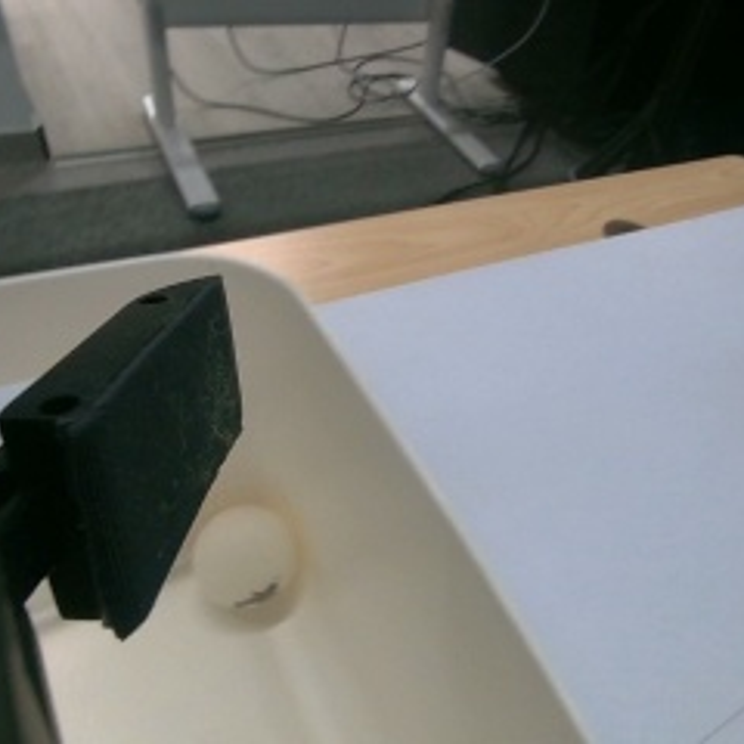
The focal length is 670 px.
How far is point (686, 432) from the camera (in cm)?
39.9
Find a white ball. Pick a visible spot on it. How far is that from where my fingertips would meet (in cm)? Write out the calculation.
Where the fingertips would meet: at (493, 342), depth: about 10.8 cm
White ball: at (243, 553), depth: about 26.3 cm
Forward = object depth - fingertip depth = 26.3 - 10.8 = 15.5 cm
Right of the fingertips: about -9.1 cm
Down from the fingertips: about 7.6 cm
Distance = sqrt(forward^2 + right^2 + down^2) = sqrt(15.5^2 + (-9.1)^2 + 7.6^2) = 19.5 cm
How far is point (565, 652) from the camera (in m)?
0.29
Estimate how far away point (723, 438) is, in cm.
40.1
